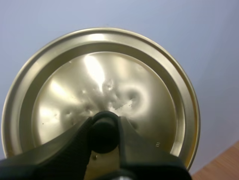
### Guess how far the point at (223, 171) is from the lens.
0.474 m

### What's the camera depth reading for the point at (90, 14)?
0.292 m

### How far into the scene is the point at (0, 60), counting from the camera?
0.271 m

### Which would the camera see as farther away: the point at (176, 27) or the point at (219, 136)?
the point at (219, 136)

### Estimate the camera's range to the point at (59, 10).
0.276 m

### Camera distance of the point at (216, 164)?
0.503 m

